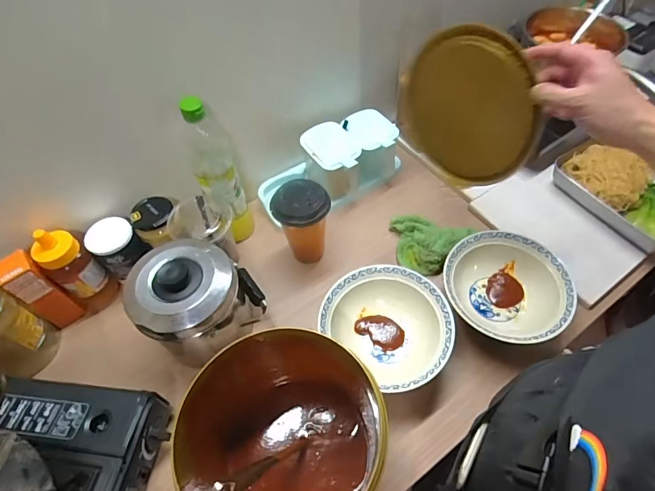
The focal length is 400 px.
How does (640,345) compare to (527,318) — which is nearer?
(640,345)

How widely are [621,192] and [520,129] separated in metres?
0.339

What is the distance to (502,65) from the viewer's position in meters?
0.464

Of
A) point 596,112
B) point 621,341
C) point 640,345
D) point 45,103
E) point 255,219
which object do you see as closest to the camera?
point 640,345

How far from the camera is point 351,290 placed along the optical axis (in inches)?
24.35

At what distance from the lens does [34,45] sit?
49.7cm

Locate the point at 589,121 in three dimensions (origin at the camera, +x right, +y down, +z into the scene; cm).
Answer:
(27.7, -13.0, 41.0)

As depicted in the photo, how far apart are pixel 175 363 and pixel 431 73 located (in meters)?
0.573

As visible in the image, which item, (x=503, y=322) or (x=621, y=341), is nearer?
(x=621, y=341)

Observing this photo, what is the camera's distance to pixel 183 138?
24.00 inches

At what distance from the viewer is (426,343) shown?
1.989 ft

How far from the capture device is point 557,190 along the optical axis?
74.6 cm

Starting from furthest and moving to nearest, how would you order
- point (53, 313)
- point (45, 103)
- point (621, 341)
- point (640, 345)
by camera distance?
point (53, 313) > point (45, 103) > point (621, 341) > point (640, 345)

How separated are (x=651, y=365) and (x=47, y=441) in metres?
0.604

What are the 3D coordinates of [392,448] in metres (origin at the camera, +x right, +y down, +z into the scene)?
(0.087, 0.269, 0.531)

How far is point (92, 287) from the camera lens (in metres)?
0.638

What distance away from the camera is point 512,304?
0.622 meters

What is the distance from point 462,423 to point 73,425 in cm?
49.4

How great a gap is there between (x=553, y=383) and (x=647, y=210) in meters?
0.543

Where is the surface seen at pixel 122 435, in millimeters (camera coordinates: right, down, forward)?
(-245, 228, 498)

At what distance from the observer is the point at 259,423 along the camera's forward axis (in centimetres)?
53.5

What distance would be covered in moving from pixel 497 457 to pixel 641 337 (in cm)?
16.7

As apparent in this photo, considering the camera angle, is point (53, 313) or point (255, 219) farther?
point (255, 219)
